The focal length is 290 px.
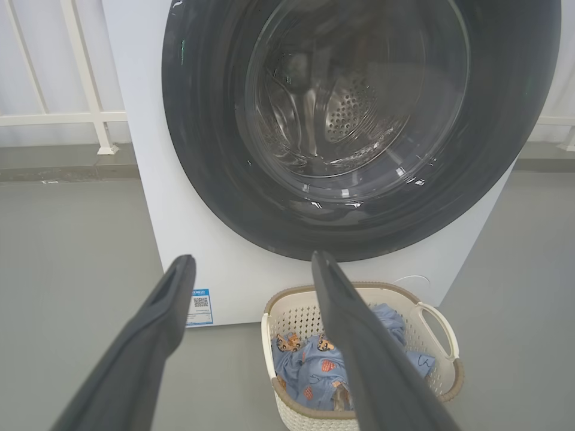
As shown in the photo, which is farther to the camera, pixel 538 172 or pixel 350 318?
pixel 538 172

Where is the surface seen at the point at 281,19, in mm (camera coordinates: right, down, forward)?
(-7, -227, 335)

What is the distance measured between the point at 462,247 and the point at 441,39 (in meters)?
0.38

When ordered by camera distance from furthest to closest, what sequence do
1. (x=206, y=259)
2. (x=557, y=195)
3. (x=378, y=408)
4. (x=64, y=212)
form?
(x=557, y=195)
(x=64, y=212)
(x=206, y=259)
(x=378, y=408)

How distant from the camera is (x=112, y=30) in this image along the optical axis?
29.1cm

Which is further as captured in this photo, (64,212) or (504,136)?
(64,212)

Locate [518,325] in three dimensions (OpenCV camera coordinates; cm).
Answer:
(50.7, 24.2, 68.2)

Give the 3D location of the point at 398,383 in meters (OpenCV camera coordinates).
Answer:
(0.024, 0.036, 0.066)

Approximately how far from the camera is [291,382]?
50.3cm

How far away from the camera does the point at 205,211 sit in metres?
0.44

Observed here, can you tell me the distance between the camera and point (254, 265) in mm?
516

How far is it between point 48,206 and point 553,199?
1880 millimetres

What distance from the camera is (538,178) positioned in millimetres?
1379

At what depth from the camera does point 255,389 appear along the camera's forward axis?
518mm

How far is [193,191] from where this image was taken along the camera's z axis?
41.6 centimetres

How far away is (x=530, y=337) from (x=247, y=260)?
2.069 feet

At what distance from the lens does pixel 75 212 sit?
0.93 m

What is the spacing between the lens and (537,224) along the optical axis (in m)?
1.05

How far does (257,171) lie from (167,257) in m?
0.21

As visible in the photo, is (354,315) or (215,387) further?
(215,387)

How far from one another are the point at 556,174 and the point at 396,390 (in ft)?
6.01

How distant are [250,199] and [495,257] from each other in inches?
31.71

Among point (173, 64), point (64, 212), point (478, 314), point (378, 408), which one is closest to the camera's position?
point (378, 408)
